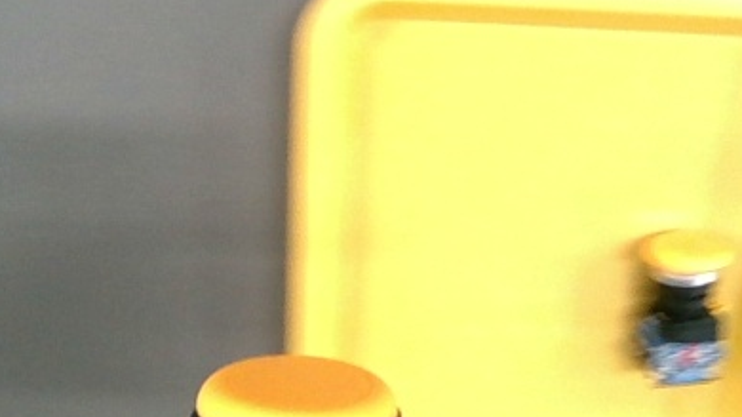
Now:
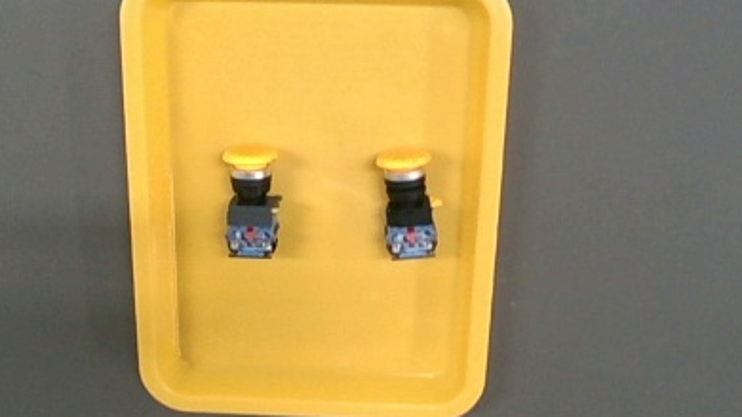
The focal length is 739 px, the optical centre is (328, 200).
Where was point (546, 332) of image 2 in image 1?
out of view
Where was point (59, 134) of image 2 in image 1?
[183, 201]
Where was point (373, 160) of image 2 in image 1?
[635, 248]
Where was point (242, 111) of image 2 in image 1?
[454, 176]
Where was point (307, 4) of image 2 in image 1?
[564, 28]
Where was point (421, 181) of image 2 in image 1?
[710, 287]
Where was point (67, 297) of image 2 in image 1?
[182, 415]
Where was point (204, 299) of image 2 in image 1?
out of view
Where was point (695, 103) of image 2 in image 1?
out of view
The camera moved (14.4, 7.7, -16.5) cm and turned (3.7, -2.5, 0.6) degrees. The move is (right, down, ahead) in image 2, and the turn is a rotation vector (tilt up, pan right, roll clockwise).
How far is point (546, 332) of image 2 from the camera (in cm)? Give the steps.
Same point in image 1: out of view, so can't triangulate
Depth ≈ 57.3 cm
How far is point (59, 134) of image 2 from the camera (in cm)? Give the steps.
Same point in image 1: (183, 201)
Lens distortion: small
Corrected for the turn = (183, 201) rotated by (-3.7, 2.5, -0.6) degrees = (216, 250)
Parallax in x = 216 - 59 = 157 px
Pixels from centre = 216 - 328 = -112 px
Depth = (focal length * move right - pixels from centre * move ahead) / parallax = (739 * 14.4 - (-112) * (-16.5)) / 157 = (10641.6 - 1848) / 157 = 8793.6 / 157 = 56.0 cm
